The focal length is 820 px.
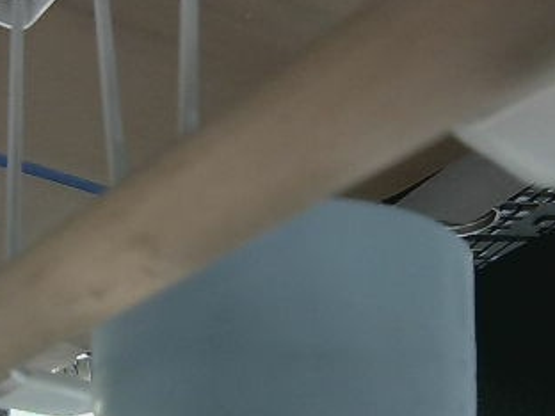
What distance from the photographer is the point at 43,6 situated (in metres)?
0.280

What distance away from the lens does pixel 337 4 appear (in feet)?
1.061

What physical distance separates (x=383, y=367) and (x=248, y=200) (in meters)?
0.049

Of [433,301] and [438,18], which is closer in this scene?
[438,18]

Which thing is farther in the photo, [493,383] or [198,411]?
[493,383]

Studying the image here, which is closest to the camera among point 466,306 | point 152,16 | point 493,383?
point 466,306

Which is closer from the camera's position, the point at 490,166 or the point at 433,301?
the point at 433,301

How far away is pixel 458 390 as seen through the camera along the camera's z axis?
0.421 ft

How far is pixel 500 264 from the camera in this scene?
51.4cm

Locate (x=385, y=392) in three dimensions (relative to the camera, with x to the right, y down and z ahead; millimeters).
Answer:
(15, 26, 117)

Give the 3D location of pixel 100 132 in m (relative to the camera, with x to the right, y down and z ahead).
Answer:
(-0.083, -0.035, 0.380)

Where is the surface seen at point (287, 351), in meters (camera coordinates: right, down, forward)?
(0.001, 0.019, 0.113)

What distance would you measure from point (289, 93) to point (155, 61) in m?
0.276

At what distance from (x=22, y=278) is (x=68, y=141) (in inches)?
11.60

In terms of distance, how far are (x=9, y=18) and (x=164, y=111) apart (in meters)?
0.099

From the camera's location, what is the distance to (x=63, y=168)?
15.88 inches

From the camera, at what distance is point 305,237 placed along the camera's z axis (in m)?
0.116

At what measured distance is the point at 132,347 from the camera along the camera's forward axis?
4.74 inches

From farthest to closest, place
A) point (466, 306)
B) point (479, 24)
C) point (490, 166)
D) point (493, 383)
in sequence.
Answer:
point (490, 166) → point (493, 383) → point (466, 306) → point (479, 24)

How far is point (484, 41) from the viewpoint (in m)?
0.063

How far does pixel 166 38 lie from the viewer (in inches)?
12.88
